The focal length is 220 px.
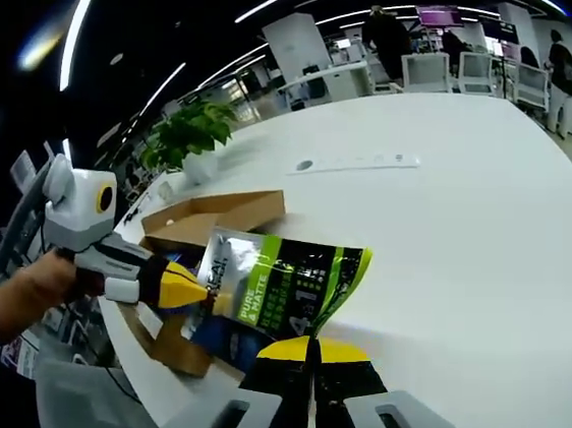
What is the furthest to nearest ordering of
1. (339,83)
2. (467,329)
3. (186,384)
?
(339,83) > (186,384) > (467,329)

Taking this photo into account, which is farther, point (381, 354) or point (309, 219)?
point (309, 219)

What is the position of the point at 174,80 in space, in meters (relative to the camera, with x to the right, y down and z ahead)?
(-3.195, -3.771, 4.587)

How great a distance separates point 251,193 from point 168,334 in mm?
273

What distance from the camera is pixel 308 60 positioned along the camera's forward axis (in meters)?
4.362

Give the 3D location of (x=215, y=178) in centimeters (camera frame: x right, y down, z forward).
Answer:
(-25.1, -12.8, 72.8)

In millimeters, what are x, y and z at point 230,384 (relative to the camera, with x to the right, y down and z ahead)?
(-73, 198, 190)

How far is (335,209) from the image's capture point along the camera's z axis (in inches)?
13.25

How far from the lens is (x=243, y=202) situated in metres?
0.410

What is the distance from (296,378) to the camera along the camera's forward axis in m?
0.060

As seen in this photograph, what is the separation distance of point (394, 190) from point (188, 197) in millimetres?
668

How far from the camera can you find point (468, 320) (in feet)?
0.432

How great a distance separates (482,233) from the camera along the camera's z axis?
185mm

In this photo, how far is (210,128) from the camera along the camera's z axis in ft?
2.128

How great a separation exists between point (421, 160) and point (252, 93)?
20.618ft

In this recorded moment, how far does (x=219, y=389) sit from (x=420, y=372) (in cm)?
22.7

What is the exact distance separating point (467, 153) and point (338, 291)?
40.0 centimetres

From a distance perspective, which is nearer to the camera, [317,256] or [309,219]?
[317,256]

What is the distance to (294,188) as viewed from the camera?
1.438ft

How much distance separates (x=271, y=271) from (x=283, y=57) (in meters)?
5.858

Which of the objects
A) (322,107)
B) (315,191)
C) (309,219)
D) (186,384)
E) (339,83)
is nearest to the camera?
(186,384)

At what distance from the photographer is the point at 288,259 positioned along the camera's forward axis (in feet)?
0.537

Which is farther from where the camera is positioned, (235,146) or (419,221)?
(235,146)
